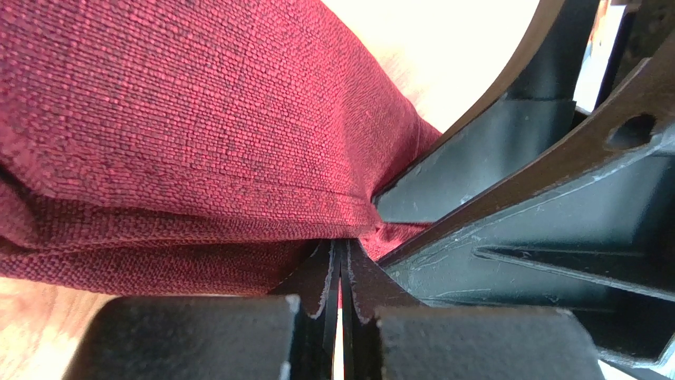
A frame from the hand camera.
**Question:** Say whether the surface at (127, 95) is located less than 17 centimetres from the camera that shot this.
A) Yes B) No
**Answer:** A) Yes

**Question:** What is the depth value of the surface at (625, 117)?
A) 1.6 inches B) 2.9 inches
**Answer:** B) 2.9 inches

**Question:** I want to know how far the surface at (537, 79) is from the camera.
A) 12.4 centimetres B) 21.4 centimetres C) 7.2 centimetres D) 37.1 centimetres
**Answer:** A) 12.4 centimetres

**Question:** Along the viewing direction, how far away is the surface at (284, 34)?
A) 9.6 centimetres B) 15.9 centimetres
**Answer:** A) 9.6 centimetres

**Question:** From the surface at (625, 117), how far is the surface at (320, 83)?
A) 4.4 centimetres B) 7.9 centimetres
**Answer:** B) 7.9 centimetres

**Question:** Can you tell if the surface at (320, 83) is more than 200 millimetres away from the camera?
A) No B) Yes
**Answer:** A) No

